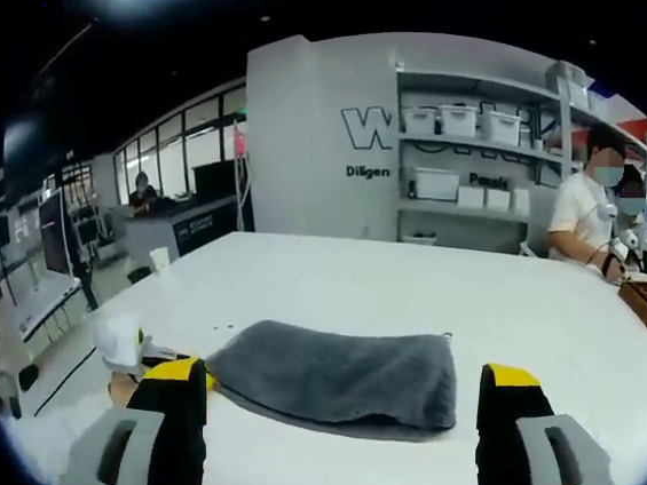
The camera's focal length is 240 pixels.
> Can you tell how far the spot at 273,195 is from the camera? I need it in metres. Return JSON.
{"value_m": 2.79}
> camera to the spot at 325,57 distance pls
I need it in metres. Return JSON.
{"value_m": 2.09}
> the depth at the spot at 396,308? I need it in metres. Return JSON.
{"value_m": 0.50}
> Say which is more distant from the camera: the spot at 375,87 or the spot at 180,332. Return JSON.
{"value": "spot at 375,87"}
> Which of the two, the spot at 344,429 or the spot at 247,101, is further from the camera? Return JSON.
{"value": "spot at 247,101"}
> Find the real distance, not the image one, between the spot at 273,195 and the spot at 180,332. I need it in metres. Return JSON.
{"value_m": 2.49}
